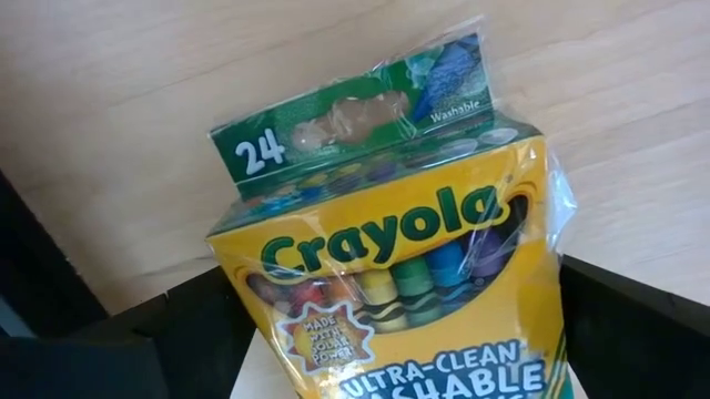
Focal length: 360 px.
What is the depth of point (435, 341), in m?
0.083
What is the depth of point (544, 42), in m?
0.088
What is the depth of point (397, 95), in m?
0.091
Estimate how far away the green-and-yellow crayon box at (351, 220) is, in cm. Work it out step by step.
Physical span: about 7.4 cm
Opposite edges: (218, 224), (558, 215)
Span in the image = sqrt((558 - 218)^2 + (224 - 215)^2) = 340 px
Depth = focal length * physical span / span in the image = 360 * 7.4 / 340 = 7.8 cm
